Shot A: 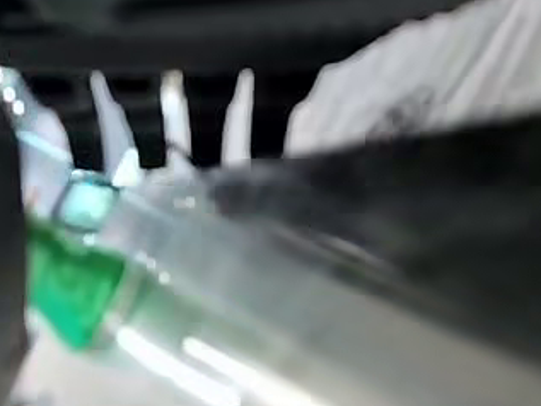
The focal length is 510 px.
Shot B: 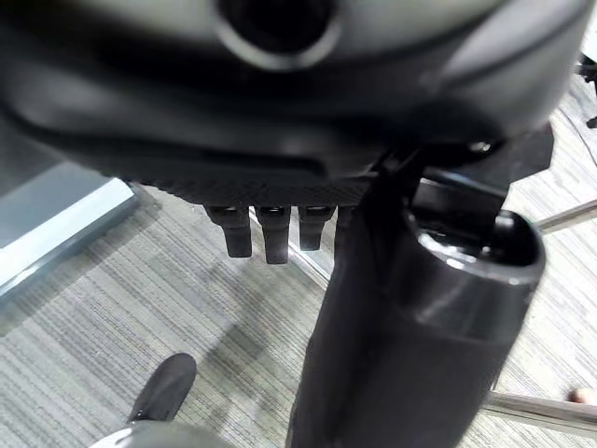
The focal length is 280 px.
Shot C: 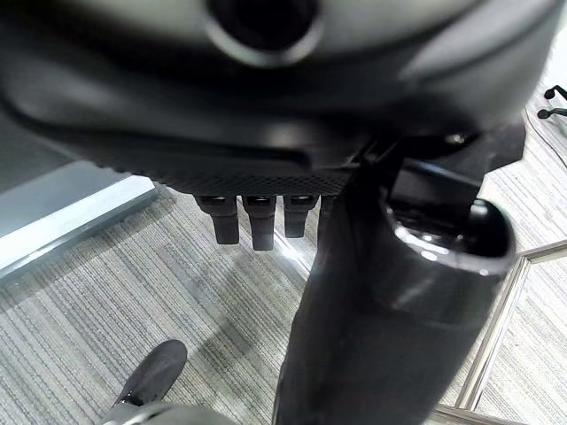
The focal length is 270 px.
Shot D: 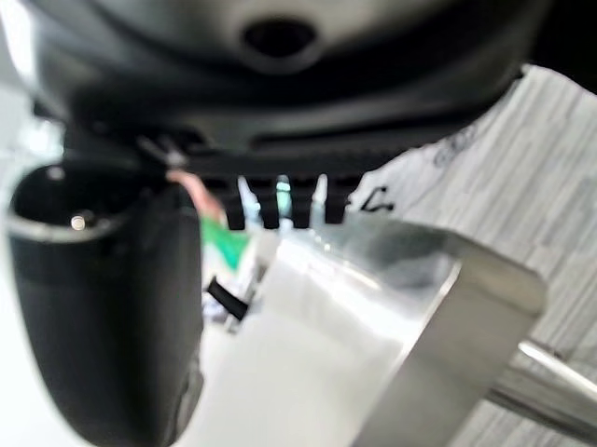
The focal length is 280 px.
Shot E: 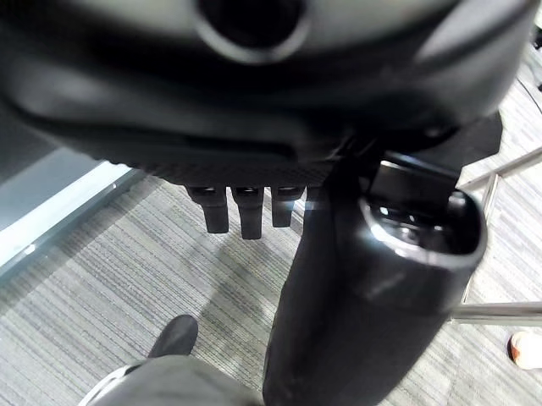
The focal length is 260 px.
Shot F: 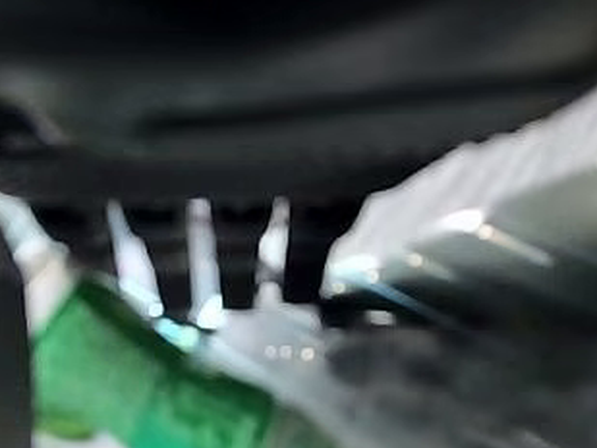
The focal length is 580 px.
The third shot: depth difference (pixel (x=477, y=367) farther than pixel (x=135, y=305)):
117 mm.
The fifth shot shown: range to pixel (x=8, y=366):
434 mm.
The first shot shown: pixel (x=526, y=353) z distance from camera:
145 mm.
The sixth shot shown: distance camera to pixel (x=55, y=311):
131 mm.
